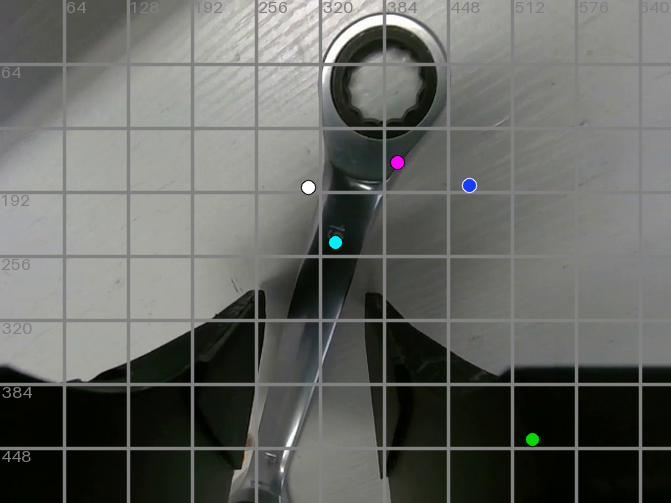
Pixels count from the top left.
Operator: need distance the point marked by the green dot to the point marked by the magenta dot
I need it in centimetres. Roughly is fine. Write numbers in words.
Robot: ten centimetres
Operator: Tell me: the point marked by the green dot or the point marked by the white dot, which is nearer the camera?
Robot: the point marked by the green dot
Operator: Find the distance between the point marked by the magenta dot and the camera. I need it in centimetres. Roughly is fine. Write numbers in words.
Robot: twelve centimetres
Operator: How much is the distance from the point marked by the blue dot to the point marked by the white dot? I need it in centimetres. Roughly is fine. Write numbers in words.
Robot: five centimetres
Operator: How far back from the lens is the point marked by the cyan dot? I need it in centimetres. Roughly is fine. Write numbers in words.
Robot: fourteen centimetres
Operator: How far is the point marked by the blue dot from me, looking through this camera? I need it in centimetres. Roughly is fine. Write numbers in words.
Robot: thirteen centimetres
